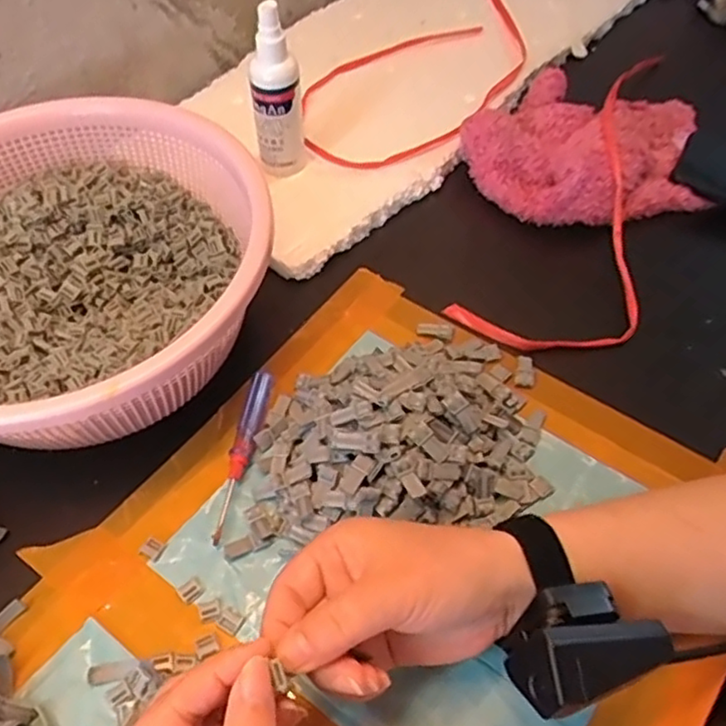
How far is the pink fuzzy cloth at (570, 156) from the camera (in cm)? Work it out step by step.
Endpoints: (461, 128), (696, 128)
Physical size ≈ 18.8 cm
Size in the image = 696 - 461 = 235 px
Focal length ≈ 660 px
Distance = focal length · physical size / size in the image = 660 · 18.8 / 235 = 52.8 cm
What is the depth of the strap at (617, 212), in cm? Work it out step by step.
Endpoints: (660, 57), (459, 325)
Physical size ≈ 24.6 cm
Size in the image = √((660 - 459)² + (325 - 57)²) = 335 px
Distance = focal length · physical size / size in the image = 660 · 24.6 / 335 = 48.5 cm
